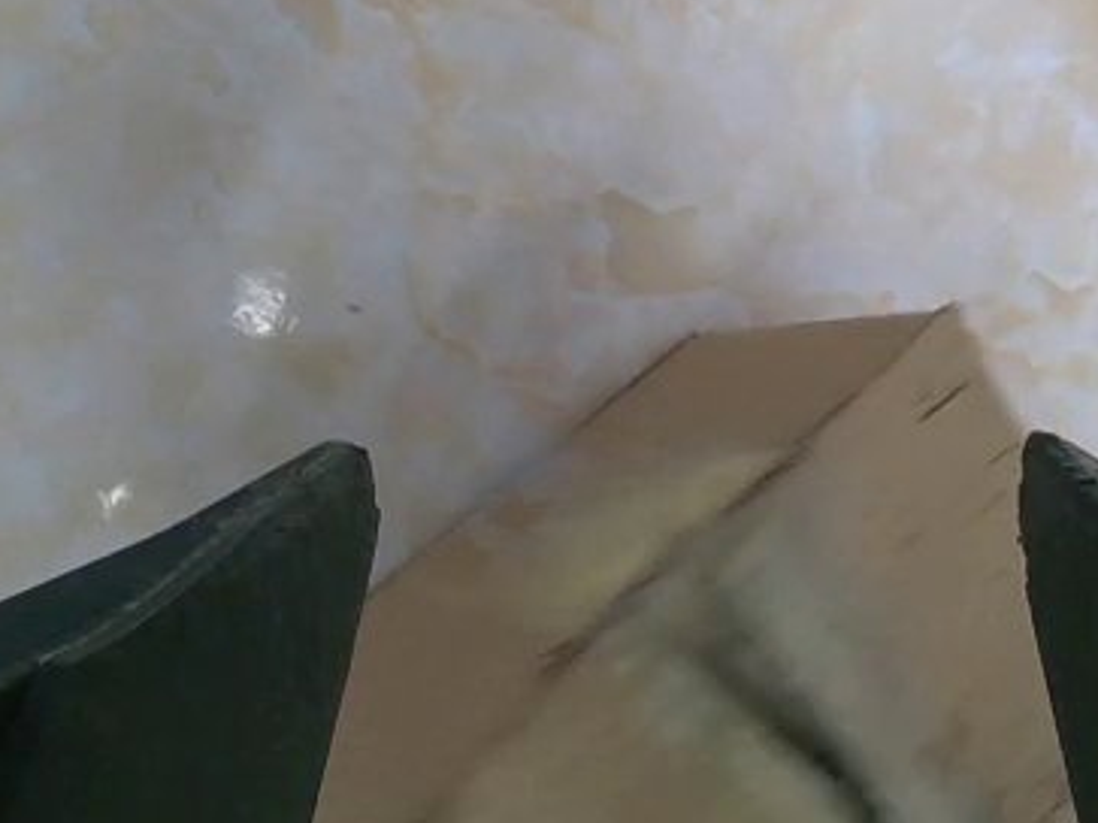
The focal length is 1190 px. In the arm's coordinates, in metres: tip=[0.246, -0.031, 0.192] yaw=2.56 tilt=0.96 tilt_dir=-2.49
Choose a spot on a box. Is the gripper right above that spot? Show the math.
Box: at (700, 745)
Spot straight below the gripper: (410, 396)
Offset right in the picture ≈ 0.030 m
Offset up in the picture ≈ -0.060 m
Picture right, in the arm's axes = (cos(yaw), sin(yaw)) = (cos(2.56), sin(2.56)) = (-0.836, 0.549)
Picture up, in the arm's axes = (-sin(yaw), cos(yaw)) = (-0.549, -0.836)
Move = offset right × picture right + offset up × picture up = 0.030 × (-0.836, 0.549) + (-0.060) × (-0.549, -0.836) = (0.008, 0.067) m
New position = tip + move = (0.246, -0.031) + (0.008, 0.067) = (0.254, 0.036) m
Distance to move = √(0.008² + 0.067²) = 0.067 m
Lined up (within 0.02 m)? 0.067 ≥ 0.02, so no
